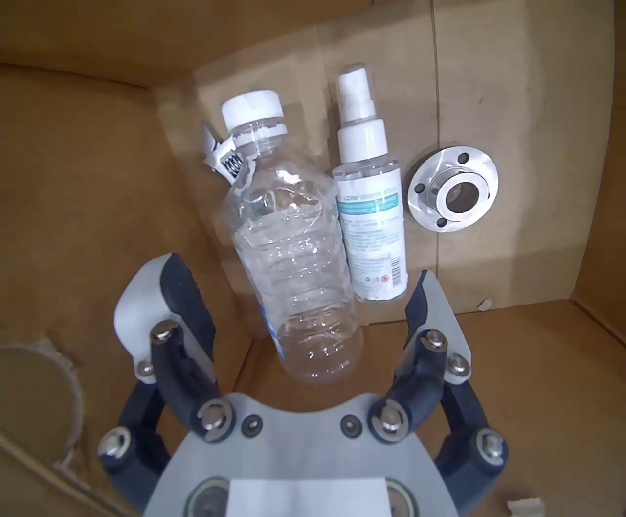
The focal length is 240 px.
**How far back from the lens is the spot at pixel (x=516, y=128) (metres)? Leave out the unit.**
0.134

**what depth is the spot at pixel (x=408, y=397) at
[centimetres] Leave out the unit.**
6.3

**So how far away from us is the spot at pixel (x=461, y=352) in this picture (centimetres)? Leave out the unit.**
8.1

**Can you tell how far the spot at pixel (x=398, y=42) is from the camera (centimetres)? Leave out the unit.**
12.3

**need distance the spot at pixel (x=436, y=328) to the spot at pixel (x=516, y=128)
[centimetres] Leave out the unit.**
14.3

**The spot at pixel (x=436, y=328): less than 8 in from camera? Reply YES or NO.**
YES

